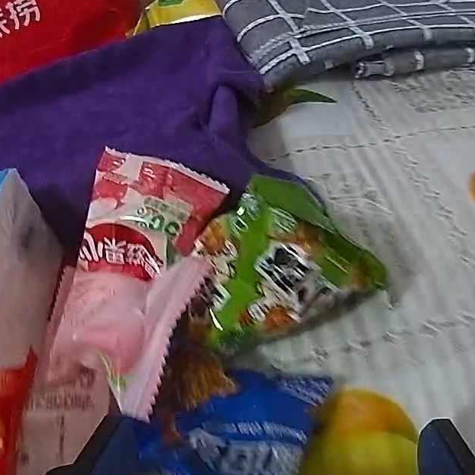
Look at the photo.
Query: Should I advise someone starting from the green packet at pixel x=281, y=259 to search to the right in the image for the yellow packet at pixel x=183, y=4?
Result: No.
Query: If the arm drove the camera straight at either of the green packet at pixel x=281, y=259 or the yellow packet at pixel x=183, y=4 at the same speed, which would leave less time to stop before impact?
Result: The green packet.
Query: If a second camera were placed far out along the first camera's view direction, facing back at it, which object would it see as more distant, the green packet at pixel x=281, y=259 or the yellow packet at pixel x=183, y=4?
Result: The green packet.
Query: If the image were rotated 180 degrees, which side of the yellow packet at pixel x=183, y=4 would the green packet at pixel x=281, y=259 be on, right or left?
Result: Left.
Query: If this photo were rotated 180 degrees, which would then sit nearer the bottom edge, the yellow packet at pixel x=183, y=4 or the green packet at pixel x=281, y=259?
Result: The yellow packet.
